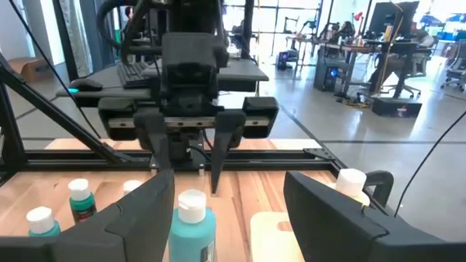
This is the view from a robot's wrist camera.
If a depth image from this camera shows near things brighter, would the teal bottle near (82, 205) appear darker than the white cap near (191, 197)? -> yes
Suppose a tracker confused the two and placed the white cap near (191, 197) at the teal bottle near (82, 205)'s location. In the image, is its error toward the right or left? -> left
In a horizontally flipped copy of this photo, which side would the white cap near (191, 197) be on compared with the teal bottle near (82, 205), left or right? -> left
